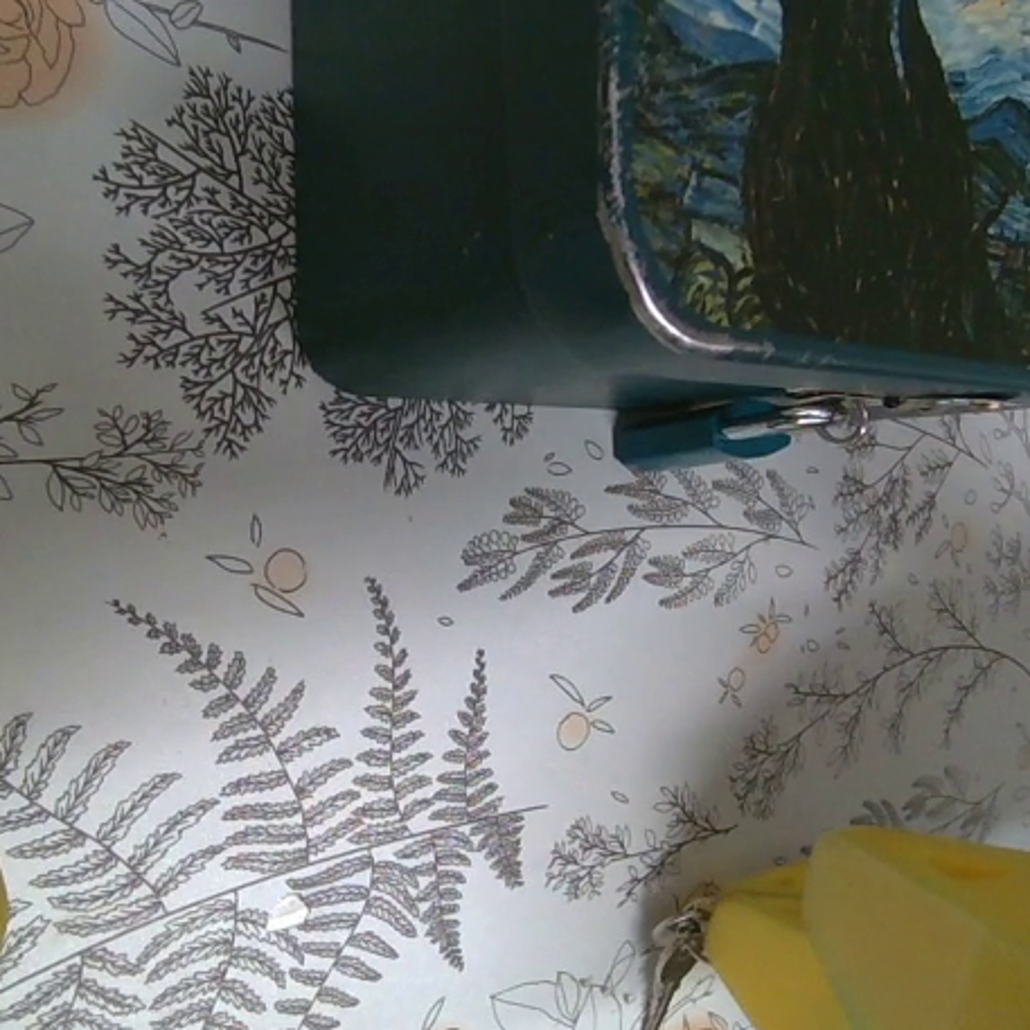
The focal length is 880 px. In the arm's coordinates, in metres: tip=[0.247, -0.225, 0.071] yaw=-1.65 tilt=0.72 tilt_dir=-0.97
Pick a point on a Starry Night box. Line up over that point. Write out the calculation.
Starry Night box: pixel (817, 181)
Going straight down, the gripper lands at: (233, 751)
Error right in the image ≈ 0.039 m
Error up in the image ≈ 0.074 m
Image right, in the arm's axes = (cos(yaw), sin(yaw)) = (cos(-1.65), sin(-1.65)) = (-0.079, -0.997)
Image up, in the arm's axes = (-sin(yaw), cos(yaw)) = (0.997, -0.079)
Move = error right × image right + error up × image up = 0.039 × (-0.079, -0.997) + 0.074 × (0.997, -0.079) = (0.071, -0.045) m
Goal = tip + move = (0.247, -0.225) + (0.071, -0.045) = (0.318, -0.270) m
Length of the move = √(0.071² + (-0.045)²) = 0.084 m
Lined up to begin with (within 0.02 m)? 0.084 ≥ 0.02, so no
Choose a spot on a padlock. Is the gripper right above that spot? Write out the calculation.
Padlock: pixel (702, 429)
Going straight down, the gripper lands at: (233, 751)
Error right in the image ≈ 0.083 m
Error up in the image ≈ 0.053 m
Image right, in the arm's axes = (cos(yaw), sin(yaw)) = (cos(-1.65), sin(-1.65)) = (-0.079, -0.997)
Image up, in the arm's axes = (-sin(yaw), cos(yaw)) = (0.997, -0.079)
Move = error right × image right + error up × image up = 0.083 × (-0.079, -0.997) + 0.053 × (0.997, -0.079) = (0.046, -0.087) m
Goal = tip + move = (0.247, -0.225) + (0.046, -0.087) = (0.293, -0.312) m
Length of the move = √(0.046² + (-0.087)²) = 0.098 m
Lined up (within 0.02 m)? 0.098 ≥ 0.02, so no
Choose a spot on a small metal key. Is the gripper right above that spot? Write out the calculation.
Small metal key: pixel (677, 956)
Going straight down, the gripper lands at: (233, 751)
Error right in the image ≈ 0.107 m
Error up in the image ≈ -0.066 m
Image right, in the arm's axes = (cos(yaw), sin(yaw)) = (cos(-1.65), sin(-1.65)) = (-0.079, -0.997)
Image up, in the arm's axes = (-sin(yaw), cos(yaw)) = (0.997, -0.079)
Move = error right × image right + error up × image up = 0.107 × (-0.079, -0.997) + (-0.066) × (0.997, -0.079) = (-0.074, -0.101) m
Goal = tip + move = (0.247, -0.225) + (-0.074, -0.101) = (0.173, -0.326) m
Length of the move = √((-0.074)² + (-0.101)²) = 0.125 m
Lined up (within 0.02 m)? 0.125 ≥ 0.02, so no
